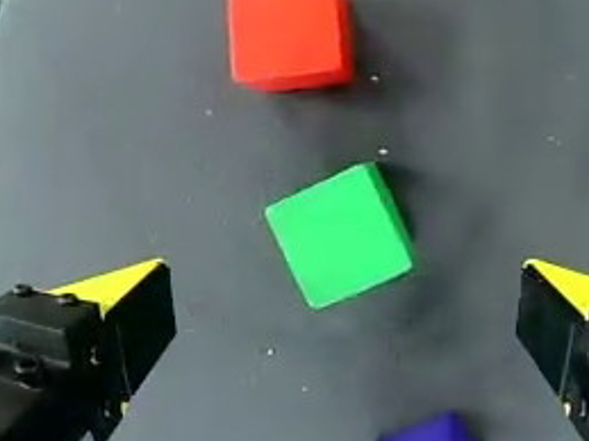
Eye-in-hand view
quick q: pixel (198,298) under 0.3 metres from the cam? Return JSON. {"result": true}
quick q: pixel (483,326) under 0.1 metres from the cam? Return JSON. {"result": false}
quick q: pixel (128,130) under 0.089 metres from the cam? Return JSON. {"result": false}
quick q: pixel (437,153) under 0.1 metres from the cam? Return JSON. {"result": false}
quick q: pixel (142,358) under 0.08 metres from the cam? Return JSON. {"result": false}
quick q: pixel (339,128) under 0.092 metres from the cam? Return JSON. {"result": false}
